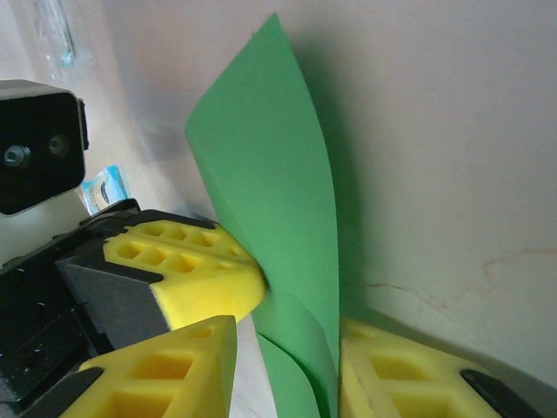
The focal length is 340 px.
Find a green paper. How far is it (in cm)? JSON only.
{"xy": [254, 134], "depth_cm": 10.2}
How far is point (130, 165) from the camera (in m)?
0.275
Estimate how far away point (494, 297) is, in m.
0.067
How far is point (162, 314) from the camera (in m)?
0.118
